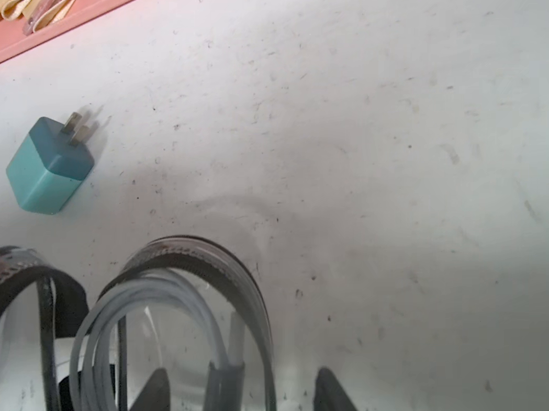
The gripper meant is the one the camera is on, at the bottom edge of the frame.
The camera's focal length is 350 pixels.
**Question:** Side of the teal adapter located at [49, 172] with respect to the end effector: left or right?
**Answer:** left

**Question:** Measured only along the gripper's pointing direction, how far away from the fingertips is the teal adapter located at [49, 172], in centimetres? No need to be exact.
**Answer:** 13

